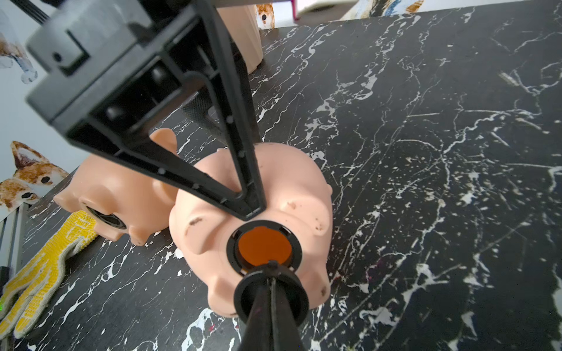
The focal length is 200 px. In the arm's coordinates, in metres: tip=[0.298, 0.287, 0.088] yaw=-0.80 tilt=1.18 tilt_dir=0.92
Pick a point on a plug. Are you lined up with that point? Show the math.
Plug: at (243, 299)
Where the gripper would land if lowered straight down: (274, 289)
Error right in the image ≈ -0.008 m
Error up in the image ≈ -0.005 m
Image right, in the arm's axes = (cos(yaw), sin(yaw)) = (cos(-0.80), sin(-0.80)) = (0.697, -0.717)
Image up, in the arm's axes = (-sin(yaw), cos(yaw)) = (0.717, 0.697)
Move = error right × image right + error up × image up = -0.008 × (0.697, -0.717) + (-0.005) × (0.717, 0.697) = (-0.009, 0.002) m
Goal = tip + move = (0.298, 0.287) + (-0.009, 0.002) = (0.289, 0.289) m
Distance to move = √((-0.009)² + 0.002²) = 0.009 m
Lined up (within 0.02 m)? 0.009 < 0.02, so yes
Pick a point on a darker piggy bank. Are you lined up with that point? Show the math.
Darker piggy bank: at (121, 194)
Where the gripper would land if lowered straight down: (274, 289)
Error right in the image ≈ -0.154 m
Error up in the image ≈ 0.085 m
Image right, in the arm's axes = (cos(yaw), sin(yaw)) = (cos(-0.80), sin(-0.80)) = (0.697, -0.717)
Image up, in the arm's axes = (-sin(yaw), cos(yaw)) = (0.717, 0.697)
Move = error right × image right + error up × image up = -0.154 × (0.697, -0.717) + 0.085 × (0.717, 0.697) = (-0.046, 0.170) m
Goal = tip + move = (0.298, 0.287) + (-0.046, 0.170) = (0.252, 0.457) m
Distance to move = √((-0.046)² + 0.170²) = 0.176 m
Lined up (within 0.02 m)? 0.176 ≥ 0.02, so no
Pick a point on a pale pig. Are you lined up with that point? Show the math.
Pale pig: at (298, 182)
Where the gripper would land if lowered straight down: (274, 289)
Error right in the image ≈ 0.020 m
Error up in the image ≈ 0.045 m
Image right, in the arm's axes = (cos(yaw), sin(yaw)) = (cos(-0.80), sin(-0.80)) = (0.697, -0.717)
Image up, in the arm's axes = (-sin(yaw), cos(yaw)) = (0.717, 0.697)
Move = error right × image right + error up × image up = 0.020 × (0.697, -0.717) + 0.045 × (0.717, 0.697) = (0.046, 0.017) m
Goal = tip + move = (0.298, 0.287) + (0.046, 0.017) = (0.344, 0.304) m
Distance to move = √(0.046² + 0.017²) = 0.049 m
Lined up (within 0.02 m)? 0.049 ≥ 0.02, so no
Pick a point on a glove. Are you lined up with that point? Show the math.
Glove: at (45, 267)
Where the gripper would land if lowered straight down: (274, 289)
Error right in the image ≈ -0.379 m
Error up in the image ≈ 0.062 m
Image right, in the arm's axes = (cos(yaw), sin(yaw)) = (cos(-0.80), sin(-0.80)) = (0.697, -0.717)
Image up, in the arm's axes = (-sin(yaw), cos(yaw)) = (0.717, 0.697)
Move = error right × image right + error up × image up = -0.379 × (0.697, -0.717) + 0.062 × (0.717, 0.697) = (-0.220, 0.315) m
Goal = tip + move = (0.298, 0.287) + (-0.220, 0.315) = (0.078, 0.602) m
Distance to move = √((-0.220)² + 0.315²) = 0.384 m
Lined up (within 0.02 m)? 0.384 ≥ 0.02, so no
